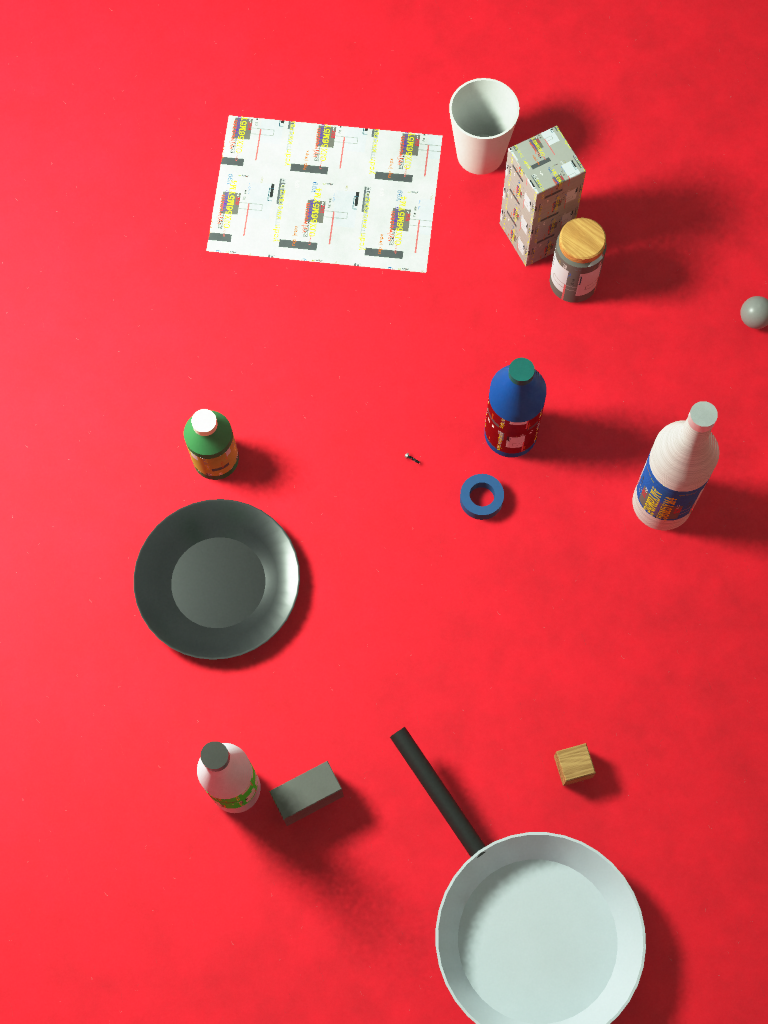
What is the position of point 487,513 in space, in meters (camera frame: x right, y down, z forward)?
(0.130, 0.002, 2.039)

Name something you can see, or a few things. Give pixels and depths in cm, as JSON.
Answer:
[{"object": "cup", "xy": [483, 118], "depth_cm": 219.7}, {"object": "bottle", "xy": [211, 444], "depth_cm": 198.2}]

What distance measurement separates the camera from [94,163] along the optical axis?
2.224 metres

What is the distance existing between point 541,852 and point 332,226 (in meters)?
0.872

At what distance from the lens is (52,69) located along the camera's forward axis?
227.2 centimetres

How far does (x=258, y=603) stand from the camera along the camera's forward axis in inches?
79.58

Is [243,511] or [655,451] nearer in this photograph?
[655,451]

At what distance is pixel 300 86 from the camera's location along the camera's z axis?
2.259 metres

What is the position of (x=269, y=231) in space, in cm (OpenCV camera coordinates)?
(-15.4, -37.8, 218.8)

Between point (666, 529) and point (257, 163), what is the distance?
748 millimetres

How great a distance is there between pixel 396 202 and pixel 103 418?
49.3 centimetres

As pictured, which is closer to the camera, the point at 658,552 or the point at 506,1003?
the point at 506,1003

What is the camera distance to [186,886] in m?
1.918

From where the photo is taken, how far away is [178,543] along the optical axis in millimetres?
2042

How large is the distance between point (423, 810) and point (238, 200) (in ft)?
2.817

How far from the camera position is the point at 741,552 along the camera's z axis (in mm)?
2039

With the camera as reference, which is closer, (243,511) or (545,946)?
(545,946)

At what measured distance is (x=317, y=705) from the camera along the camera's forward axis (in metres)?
1.984
